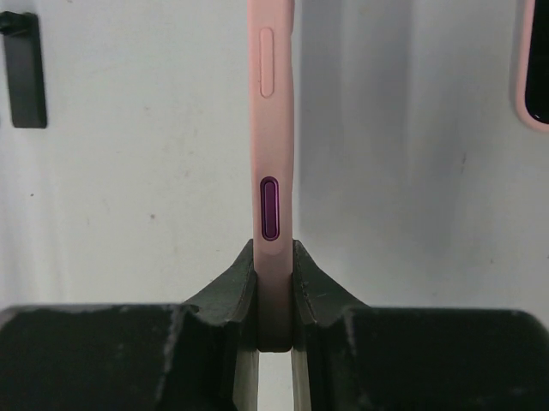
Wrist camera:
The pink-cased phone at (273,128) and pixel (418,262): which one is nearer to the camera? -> pink-cased phone at (273,128)
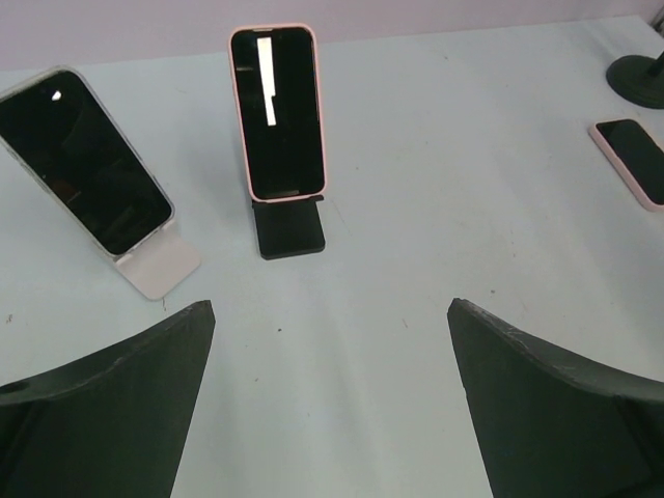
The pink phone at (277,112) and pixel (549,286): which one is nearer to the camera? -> pink phone at (277,112)
